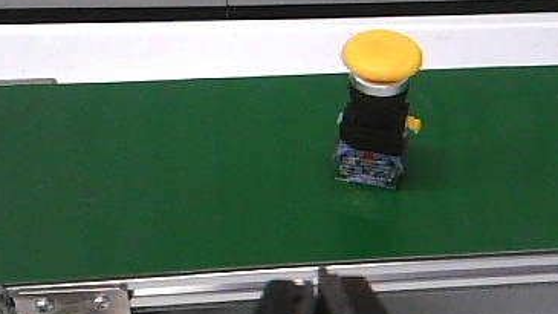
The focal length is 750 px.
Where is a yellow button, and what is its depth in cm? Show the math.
Pixel: (387, 57)
Edge pixels: (343, 55), (422, 55)
Size in the image = 422 - 343 = 79 px
Actual size ≈ 3.7 cm
Distance = focal length · actual size / size in the image = 750 · 3.7 / 79 = 35.1 cm
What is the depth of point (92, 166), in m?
0.393
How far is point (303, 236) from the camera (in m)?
0.359
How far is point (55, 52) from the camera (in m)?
0.588
